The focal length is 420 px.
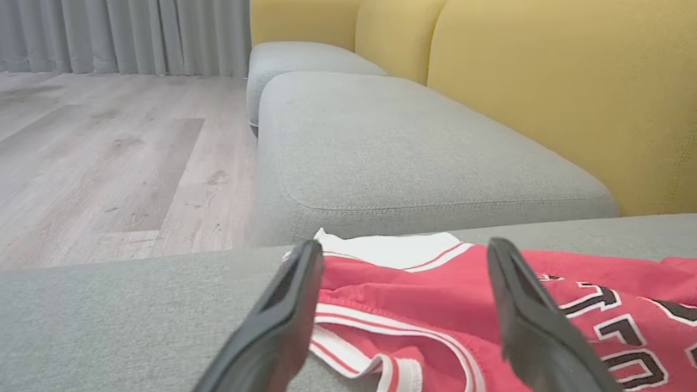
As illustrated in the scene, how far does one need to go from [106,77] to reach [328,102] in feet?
8.957

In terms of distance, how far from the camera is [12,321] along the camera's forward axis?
0.283m

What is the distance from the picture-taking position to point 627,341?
0.670ft

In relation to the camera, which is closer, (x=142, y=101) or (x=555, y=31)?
(x=555, y=31)

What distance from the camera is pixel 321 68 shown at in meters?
1.686

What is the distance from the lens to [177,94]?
8.799 feet

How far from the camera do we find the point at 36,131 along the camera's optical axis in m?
1.888

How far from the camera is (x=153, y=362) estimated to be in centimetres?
23.9

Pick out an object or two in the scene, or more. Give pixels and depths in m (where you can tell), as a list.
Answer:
- garment (626,371)
- yellow backrest (626,81): 0.679 m

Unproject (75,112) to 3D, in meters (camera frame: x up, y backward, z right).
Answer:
(0.403, -2.209, -1.315)

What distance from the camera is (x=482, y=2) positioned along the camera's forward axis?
1.216 m

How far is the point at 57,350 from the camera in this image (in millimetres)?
251

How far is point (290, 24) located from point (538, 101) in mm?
2022

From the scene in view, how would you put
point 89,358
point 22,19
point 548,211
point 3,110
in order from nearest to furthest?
point 89,358
point 548,211
point 3,110
point 22,19

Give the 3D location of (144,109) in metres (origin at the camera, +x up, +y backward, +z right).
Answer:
(0.441, -2.323, -1.037)

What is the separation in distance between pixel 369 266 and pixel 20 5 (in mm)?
3688

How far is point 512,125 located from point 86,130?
1796mm

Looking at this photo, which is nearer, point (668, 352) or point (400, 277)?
point (668, 352)
